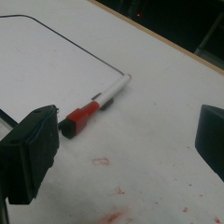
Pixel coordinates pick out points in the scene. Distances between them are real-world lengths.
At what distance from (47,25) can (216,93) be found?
0.295m

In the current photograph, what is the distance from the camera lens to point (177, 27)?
5.260 feet

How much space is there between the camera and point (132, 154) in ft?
0.602

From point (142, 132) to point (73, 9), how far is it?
33.0 centimetres

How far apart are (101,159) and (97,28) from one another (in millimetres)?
291

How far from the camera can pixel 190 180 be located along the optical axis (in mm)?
182

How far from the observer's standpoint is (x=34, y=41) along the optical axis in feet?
0.886

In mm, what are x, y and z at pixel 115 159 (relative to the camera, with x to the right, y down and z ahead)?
(3, 40, 174)

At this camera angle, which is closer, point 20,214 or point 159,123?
point 20,214

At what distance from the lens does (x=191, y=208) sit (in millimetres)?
161

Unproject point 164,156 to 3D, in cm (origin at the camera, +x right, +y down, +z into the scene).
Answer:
(5.0, 4.2, 19.4)

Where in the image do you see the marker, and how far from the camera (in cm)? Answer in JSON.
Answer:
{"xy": [94, 109], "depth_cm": 19.4}

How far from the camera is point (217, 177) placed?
0.195 m

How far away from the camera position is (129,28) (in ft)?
1.433

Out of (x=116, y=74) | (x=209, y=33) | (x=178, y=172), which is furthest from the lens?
(x=209, y=33)

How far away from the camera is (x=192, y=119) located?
0.254 meters

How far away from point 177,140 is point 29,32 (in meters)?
0.244

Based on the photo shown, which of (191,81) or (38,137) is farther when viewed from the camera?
(191,81)
